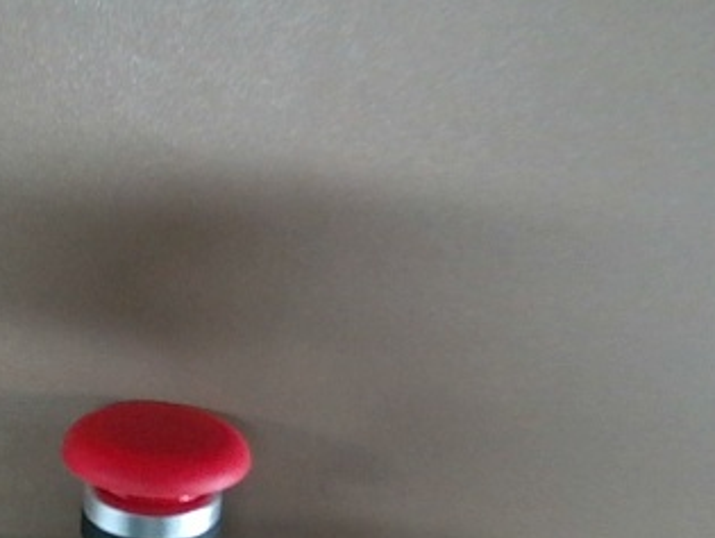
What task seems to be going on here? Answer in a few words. Possibly reaching to press a button.
Estimate depth: the point at 221,264. (in m) Format: JSON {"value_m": 0.190}
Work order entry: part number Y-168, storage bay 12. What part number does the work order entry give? The part number is Y-168.
The red button at pixel 155,496 — depth, in m? Format: JSON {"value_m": 0.159}
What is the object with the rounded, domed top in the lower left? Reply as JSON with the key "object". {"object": "push button"}
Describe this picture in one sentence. A red mushroom-shaped push button with a silver collar and a dark base sits at the lower left, against a plain grey-brown surface with a soft shadow across it.
What depth does the camera see the point at 498,314 at, in m? Format: JSON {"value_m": 0.201}
How much distance separates the camera from the point at 169,37, in m? Format: JSON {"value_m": 0.181}
